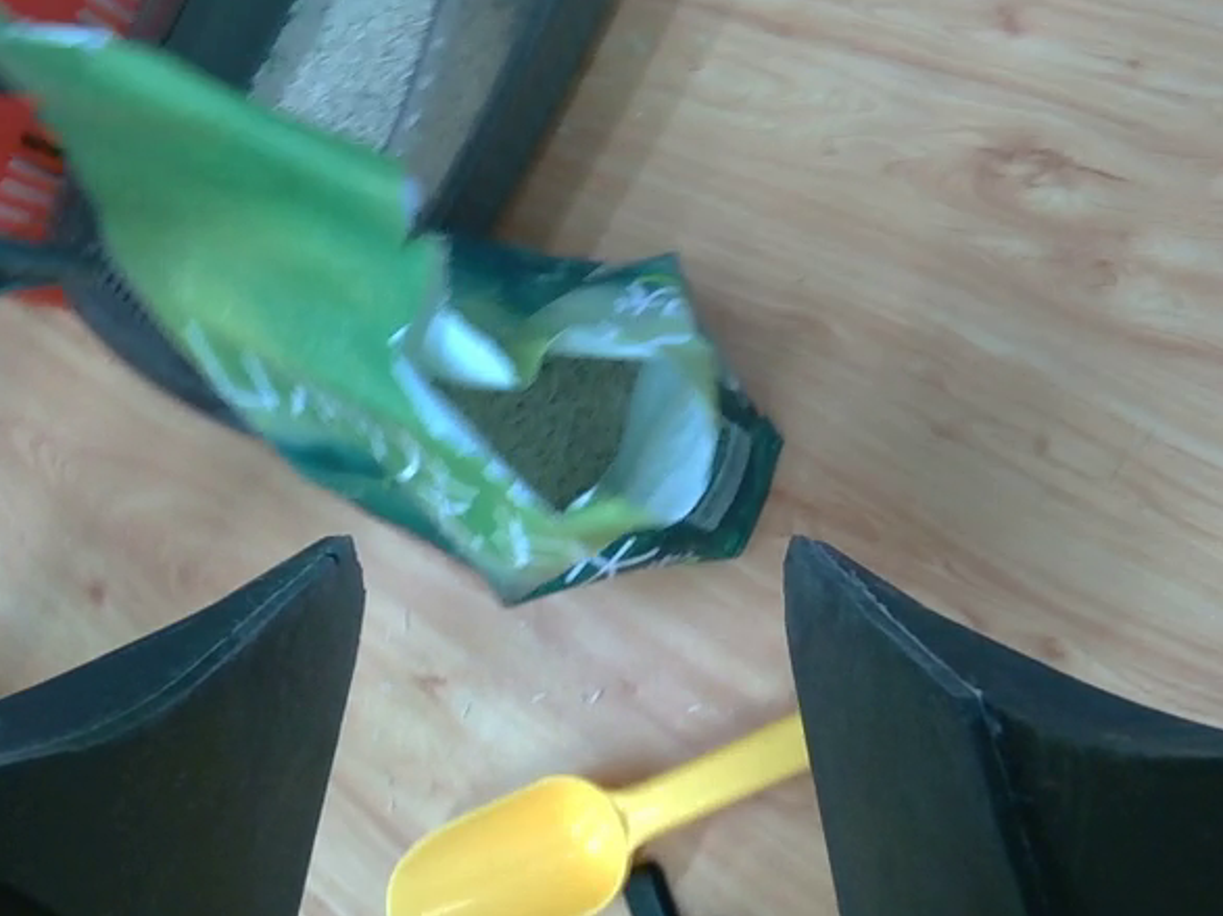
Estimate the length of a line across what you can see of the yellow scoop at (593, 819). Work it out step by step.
Real size ≈ 4.8 cm
Endpoints: (574, 776), (623, 885)
Size in the image = √((623 - 574)² + (885 - 776)²) = 120 px
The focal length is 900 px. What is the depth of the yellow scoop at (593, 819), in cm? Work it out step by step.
Depth = focal length × real size / size in the image = 900 × 4.8 / 120 = 36.0 cm
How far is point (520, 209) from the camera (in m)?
0.498
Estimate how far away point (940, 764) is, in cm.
8.5
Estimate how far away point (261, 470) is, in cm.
54.5
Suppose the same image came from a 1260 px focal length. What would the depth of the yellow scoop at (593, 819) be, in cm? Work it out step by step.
Depth = focal length × real size / size in the image = 1260 × 4.8 / 120 = 50.4 cm
